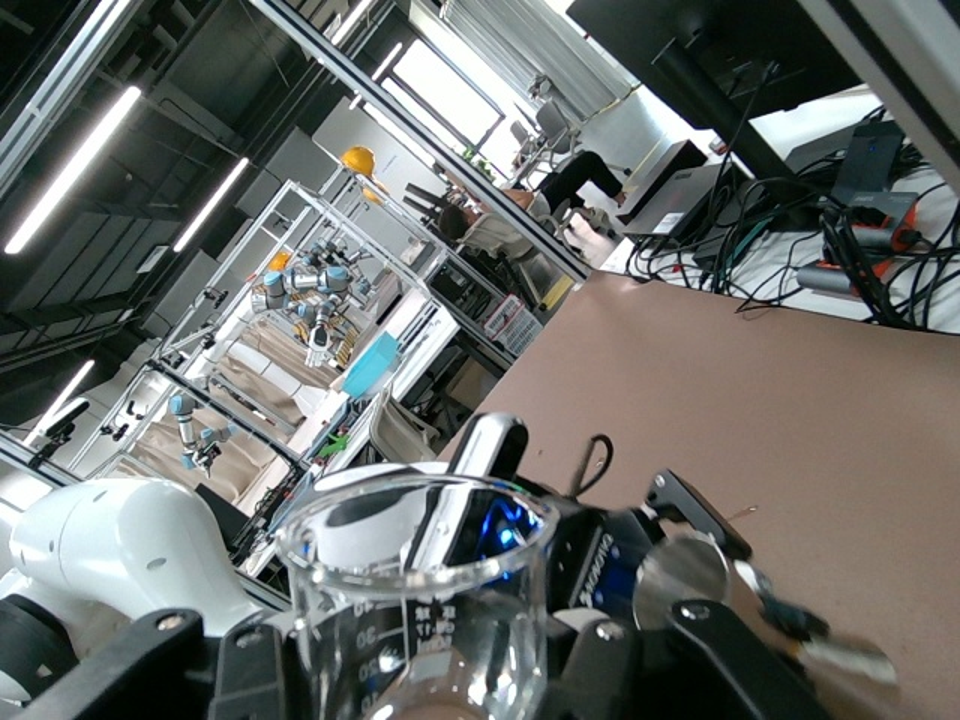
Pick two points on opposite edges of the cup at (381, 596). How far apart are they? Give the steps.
True size ≈ 4.9 cm
Edges: (293, 596), (545, 596)
Size in pixels = 545 - 293 = 252 px
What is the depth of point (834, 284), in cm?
68.9
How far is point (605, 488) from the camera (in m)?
0.83
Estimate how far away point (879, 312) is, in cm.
61.0
